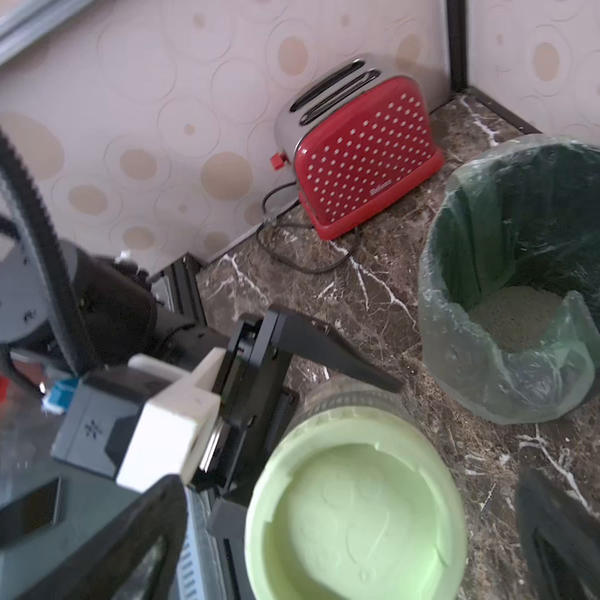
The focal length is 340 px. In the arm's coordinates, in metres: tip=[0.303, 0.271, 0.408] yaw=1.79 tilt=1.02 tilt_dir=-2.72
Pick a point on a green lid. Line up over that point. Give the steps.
Green lid: pixel (356, 515)
Where the gripper would land: (375, 493)
Gap right in the picture: about -0.007 m
Gap up in the picture: about -0.006 m
Picture right, in the arm's axes = (cos(yaw), sin(yaw)) = (cos(1.79), sin(1.79)) = (-0.217, 0.976)
Picture up, in the arm's axes = (-sin(yaw), cos(yaw)) = (-0.976, -0.217)
Move = gap right * picture right + gap up * picture up = -0.007 * (-0.217, 0.976) + (-0.006) * (-0.976, -0.217) = (0.007, -0.006) m
Target = tip + move = (0.303, 0.271) + (0.007, -0.006) = (0.310, 0.265) m
Length of the move = sqrt(0.007^2 + (-0.006)^2) = 0.009 m
Lined up to begin with (within 0.02 m)? 0.009 < 0.02, so yes
